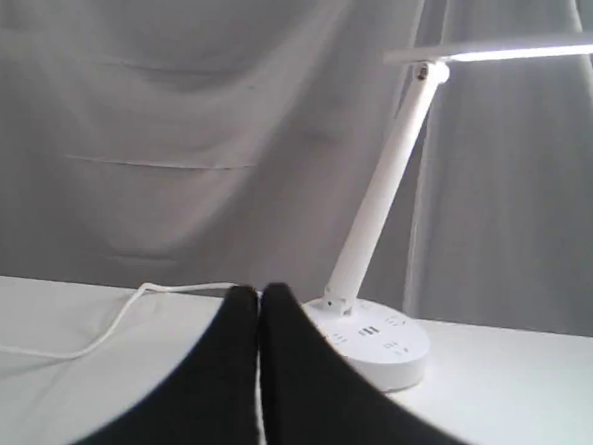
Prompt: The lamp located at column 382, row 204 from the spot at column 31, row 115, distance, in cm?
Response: About 116.0 centimeters.

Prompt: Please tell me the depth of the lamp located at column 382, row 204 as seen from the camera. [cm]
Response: About 57.5 centimeters.

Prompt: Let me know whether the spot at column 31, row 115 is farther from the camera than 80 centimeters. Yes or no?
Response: Yes.

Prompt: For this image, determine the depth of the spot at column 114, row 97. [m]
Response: About 1.401 meters.

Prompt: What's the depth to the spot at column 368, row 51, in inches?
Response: About 55.1 inches.

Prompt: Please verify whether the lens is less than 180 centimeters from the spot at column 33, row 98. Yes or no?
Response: Yes.

